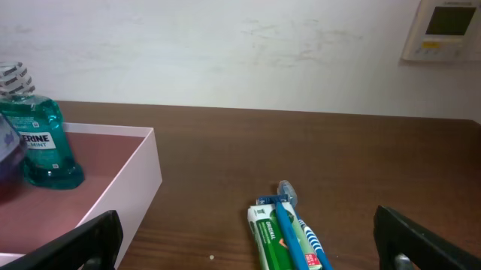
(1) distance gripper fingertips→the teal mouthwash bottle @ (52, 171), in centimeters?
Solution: About 34.6 centimeters
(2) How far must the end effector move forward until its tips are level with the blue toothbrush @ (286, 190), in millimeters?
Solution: About 196 millimeters
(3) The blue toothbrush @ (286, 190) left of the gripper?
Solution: No
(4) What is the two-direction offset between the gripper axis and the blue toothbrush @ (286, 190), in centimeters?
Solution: Right by 6.4 centimeters, down by 13.3 centimeters
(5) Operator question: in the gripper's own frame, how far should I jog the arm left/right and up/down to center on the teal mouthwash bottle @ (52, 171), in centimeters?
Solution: Left by 25.5 centimeters, down by 11.2 centimeters
